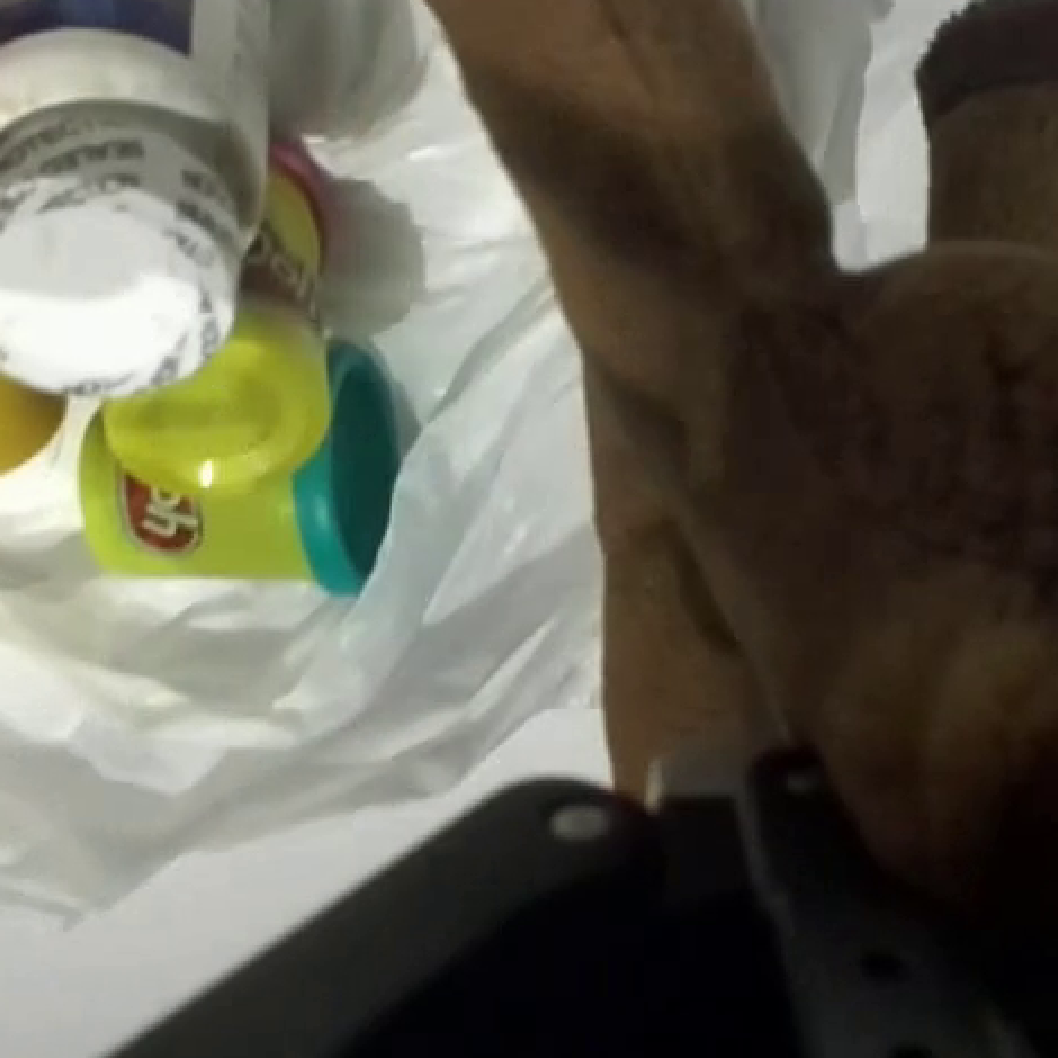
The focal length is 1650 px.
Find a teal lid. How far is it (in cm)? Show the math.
Pixel: (347, 482)
Opposite edges: (324, 588), (373, 355)
Size in pixels = √((373 - 324)² + (588 - 355)²) = 238 px
Physical size ≈ 5.1 cm
Distance = focal length × physical size / size in pixels = 1650 × 5.1 / 238 = 35.4 cm
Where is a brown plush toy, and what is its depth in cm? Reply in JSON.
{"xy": [966, 460], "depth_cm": 11.9}
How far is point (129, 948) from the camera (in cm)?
57.5
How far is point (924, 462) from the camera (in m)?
0.12
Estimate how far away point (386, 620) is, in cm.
36.6
